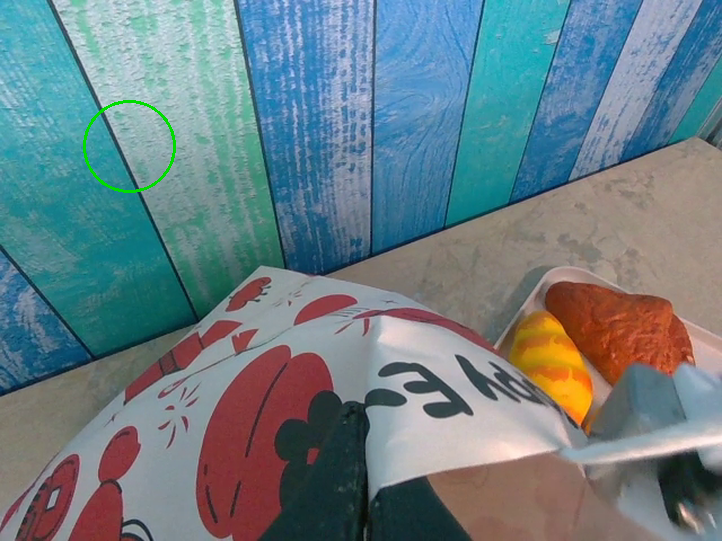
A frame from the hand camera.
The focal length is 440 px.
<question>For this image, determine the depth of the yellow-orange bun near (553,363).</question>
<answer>33.5 centimeters.</answer>
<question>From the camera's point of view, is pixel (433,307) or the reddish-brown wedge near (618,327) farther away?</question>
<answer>Pixel (433,307).</answer>
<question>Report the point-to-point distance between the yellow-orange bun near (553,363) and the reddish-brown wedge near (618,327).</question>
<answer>6.7 centimeters.</answer>
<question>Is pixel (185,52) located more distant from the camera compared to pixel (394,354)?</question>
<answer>Yes.</answer>
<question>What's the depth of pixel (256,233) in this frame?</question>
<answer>39.1 centimeters.</answer>
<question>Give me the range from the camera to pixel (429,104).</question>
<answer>38.2 centimeters.</answer>
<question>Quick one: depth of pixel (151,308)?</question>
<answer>39.1 centimeters.</answer>
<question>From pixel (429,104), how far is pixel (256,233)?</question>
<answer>18.9 centimeters.</answer>
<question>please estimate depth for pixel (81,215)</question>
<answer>30.7 centimeters.</answer>
